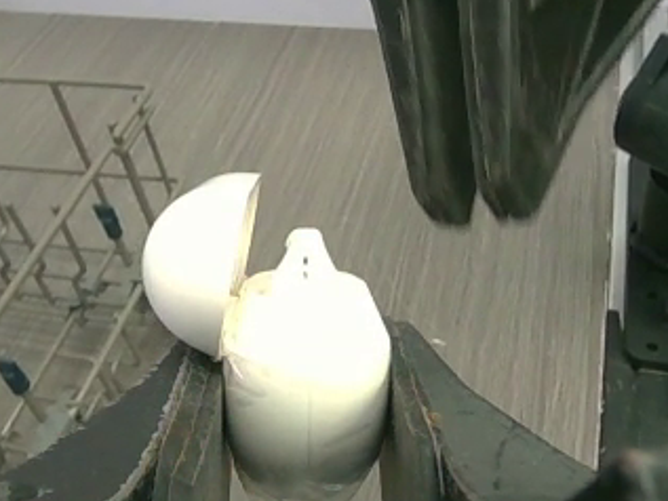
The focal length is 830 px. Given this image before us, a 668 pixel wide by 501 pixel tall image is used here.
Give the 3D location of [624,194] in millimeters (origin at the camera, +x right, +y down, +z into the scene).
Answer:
(202, -39, 577)

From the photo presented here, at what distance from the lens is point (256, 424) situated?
111mm

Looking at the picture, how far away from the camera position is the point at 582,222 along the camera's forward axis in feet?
1.85

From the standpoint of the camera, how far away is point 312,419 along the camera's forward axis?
0.11m

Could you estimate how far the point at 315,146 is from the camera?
25.68 inches

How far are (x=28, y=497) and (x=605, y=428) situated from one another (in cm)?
42.5

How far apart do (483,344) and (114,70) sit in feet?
1.49

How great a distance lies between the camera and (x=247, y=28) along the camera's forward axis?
0.79m

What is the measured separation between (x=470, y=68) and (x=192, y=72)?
63.8cm

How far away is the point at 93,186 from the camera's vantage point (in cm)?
63.7

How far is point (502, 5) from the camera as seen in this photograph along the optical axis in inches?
5.34

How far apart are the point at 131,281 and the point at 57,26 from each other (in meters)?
0.40

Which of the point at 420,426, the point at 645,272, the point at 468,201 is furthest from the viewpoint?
the point at 645,272

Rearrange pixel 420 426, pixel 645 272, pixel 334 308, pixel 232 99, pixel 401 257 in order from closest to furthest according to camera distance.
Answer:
pixel 420 426 → pixel 334 308 → pixel 645 272 → pixel 401 257 → pixel 232 99

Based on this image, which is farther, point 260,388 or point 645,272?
point 645,272

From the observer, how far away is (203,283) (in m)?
0.11

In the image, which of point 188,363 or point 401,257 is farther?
point 401,257

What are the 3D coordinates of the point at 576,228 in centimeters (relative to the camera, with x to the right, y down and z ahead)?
(16.4, -1.5, 56.2)

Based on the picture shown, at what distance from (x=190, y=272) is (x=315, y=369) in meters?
0.02

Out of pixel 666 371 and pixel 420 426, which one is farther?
pixel 666 371

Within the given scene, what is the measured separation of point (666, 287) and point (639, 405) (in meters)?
0.09

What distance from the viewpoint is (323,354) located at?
0.11m

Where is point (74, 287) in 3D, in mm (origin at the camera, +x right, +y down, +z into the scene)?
(-169, 24, 536)
